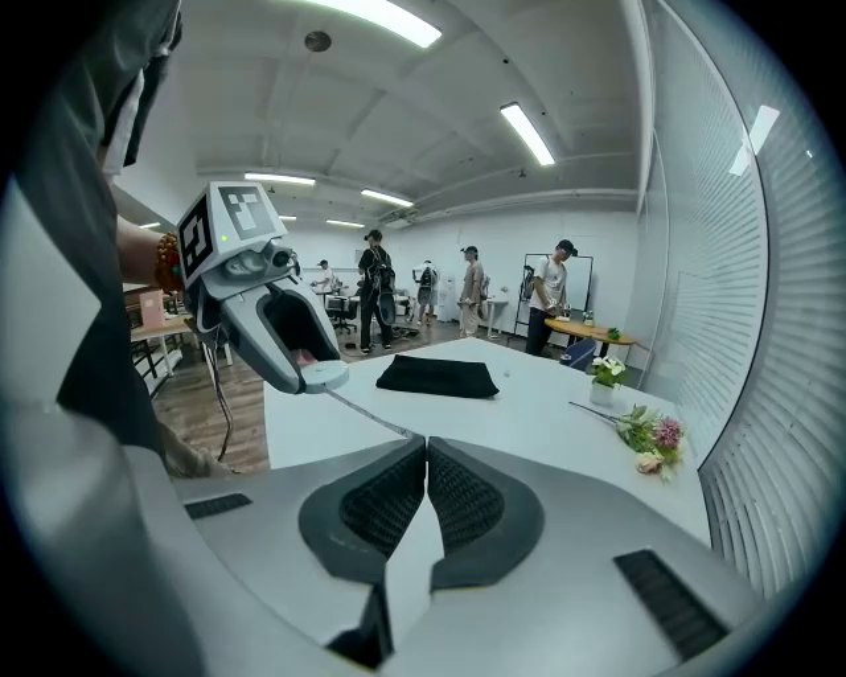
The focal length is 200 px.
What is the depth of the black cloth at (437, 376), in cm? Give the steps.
Real size ~ 33.9 cm
Opposite edges: (384, 372), (492, 381)
Size in pixels = sqrt((492 - 384)**2 + (381 - 372)**2) = 108 px
Depth = focal length * real size / size in pixels = 200 * 33.9 / 108 = 62.8 cm
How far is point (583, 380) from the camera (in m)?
0.65
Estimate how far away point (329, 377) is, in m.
0.16
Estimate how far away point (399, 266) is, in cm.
640.3
